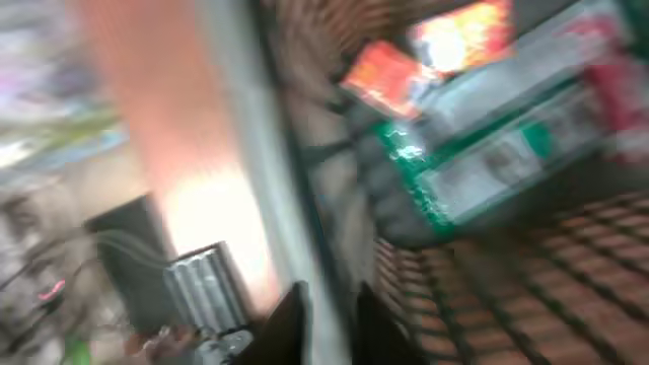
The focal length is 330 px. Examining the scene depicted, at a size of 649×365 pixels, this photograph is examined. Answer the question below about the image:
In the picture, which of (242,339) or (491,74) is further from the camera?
(242,339)

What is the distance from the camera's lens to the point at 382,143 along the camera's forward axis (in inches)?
14.73

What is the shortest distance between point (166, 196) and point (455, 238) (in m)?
0.36

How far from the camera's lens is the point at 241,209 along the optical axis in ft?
1.37

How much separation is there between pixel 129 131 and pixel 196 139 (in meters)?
0.09

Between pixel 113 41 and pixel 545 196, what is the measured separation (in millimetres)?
543

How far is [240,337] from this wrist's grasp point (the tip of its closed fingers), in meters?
0.37

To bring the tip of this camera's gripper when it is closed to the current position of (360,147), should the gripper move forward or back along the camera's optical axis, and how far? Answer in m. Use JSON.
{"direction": "forward", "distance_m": 0.283}

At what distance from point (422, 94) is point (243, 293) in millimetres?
322

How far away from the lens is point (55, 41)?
0.41 m

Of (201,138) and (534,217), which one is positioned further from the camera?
(201,138)

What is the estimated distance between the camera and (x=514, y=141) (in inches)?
13.90

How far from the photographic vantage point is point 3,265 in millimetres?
468

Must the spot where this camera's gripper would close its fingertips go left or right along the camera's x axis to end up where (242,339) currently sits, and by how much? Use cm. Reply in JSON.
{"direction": "left", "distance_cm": 10.4}

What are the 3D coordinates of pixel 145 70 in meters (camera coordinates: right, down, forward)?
(-0.226, -0.140, 0.407)

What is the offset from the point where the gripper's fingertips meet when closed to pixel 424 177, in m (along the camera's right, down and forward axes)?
(0.111, -0.040, 0.278)

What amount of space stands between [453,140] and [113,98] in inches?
16.60

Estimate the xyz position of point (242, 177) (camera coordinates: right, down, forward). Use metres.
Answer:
(-0.105, -0.007, 0.412)

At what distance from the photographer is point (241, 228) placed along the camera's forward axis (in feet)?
1.37

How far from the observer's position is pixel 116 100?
1.368 ft

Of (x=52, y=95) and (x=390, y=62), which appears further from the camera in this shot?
(x=52, y=95)

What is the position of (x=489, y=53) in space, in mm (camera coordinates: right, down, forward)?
(171, -137, 345)

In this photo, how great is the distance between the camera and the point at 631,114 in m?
0.33

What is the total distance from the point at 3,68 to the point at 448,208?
586mm

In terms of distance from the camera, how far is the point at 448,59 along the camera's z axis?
1.151 ft
